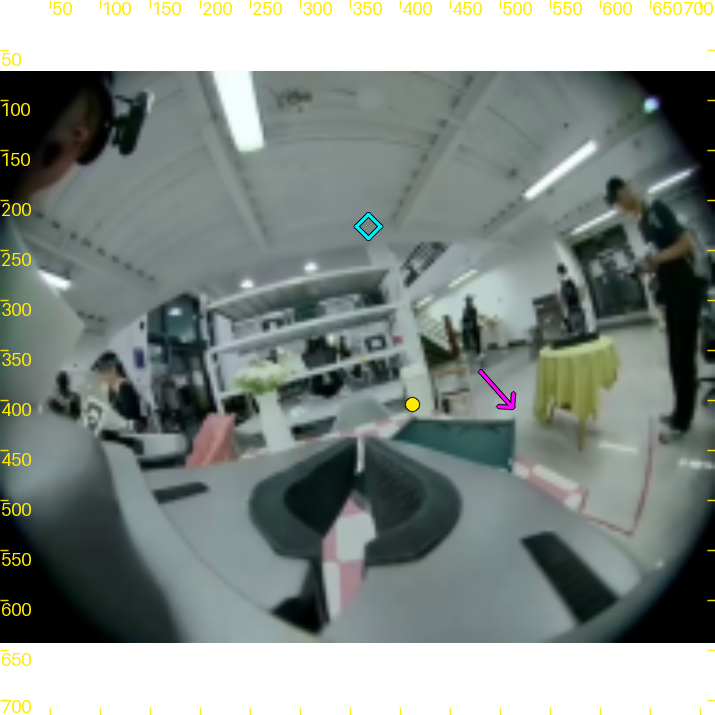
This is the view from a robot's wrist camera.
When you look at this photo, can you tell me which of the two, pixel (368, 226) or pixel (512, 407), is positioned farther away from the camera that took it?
My answer is pixel (368, 226).
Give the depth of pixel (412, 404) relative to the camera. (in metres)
It's about 0.55 metres away.
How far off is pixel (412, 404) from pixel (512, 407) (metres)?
Roughly 2.03 metres.
